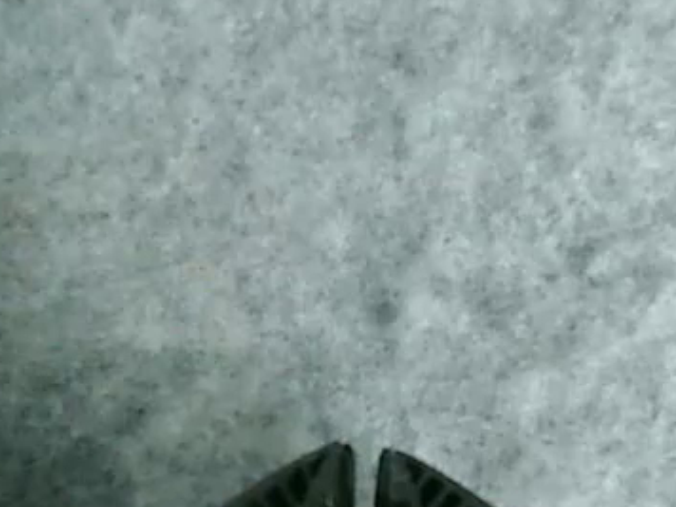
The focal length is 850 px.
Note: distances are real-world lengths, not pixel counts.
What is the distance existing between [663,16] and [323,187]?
0.064 m

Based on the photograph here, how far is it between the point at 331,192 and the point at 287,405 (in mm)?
35

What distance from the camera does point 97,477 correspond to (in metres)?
0.135

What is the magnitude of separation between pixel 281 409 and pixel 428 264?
0.107 ft

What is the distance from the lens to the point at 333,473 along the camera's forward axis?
0.110 metres

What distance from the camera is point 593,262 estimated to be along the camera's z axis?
13.6 centimetres

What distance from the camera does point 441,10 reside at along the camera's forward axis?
0.146m

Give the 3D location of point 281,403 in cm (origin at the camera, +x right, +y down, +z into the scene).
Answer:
(-0.9, 2.4, 13.5)

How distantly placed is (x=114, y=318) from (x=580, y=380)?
0.075 m

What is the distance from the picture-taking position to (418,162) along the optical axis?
0.464ft

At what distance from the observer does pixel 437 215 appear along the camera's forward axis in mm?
139

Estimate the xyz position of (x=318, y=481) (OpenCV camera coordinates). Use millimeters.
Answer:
(-3, 29, 109)

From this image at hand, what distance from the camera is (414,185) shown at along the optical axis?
0.461 feet

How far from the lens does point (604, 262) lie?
0.444 feet

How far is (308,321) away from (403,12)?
0.179 ft

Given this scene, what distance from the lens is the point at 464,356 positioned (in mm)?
134

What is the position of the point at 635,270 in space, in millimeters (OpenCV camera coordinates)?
(48, 3, 135)
